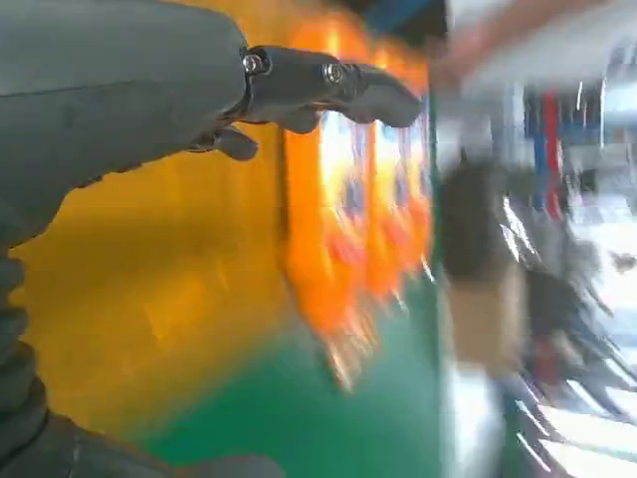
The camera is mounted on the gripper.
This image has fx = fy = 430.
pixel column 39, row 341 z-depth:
9.2in
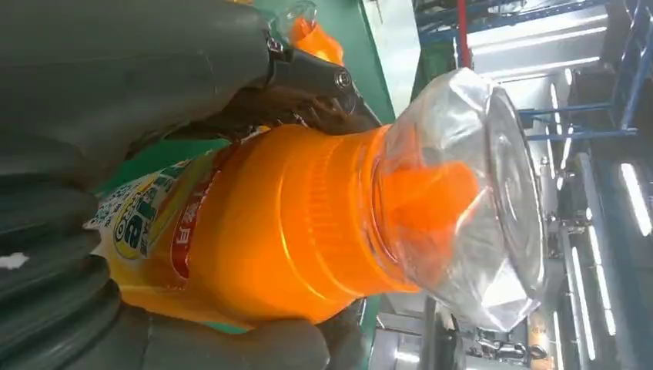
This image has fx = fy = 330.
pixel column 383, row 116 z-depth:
35.9in
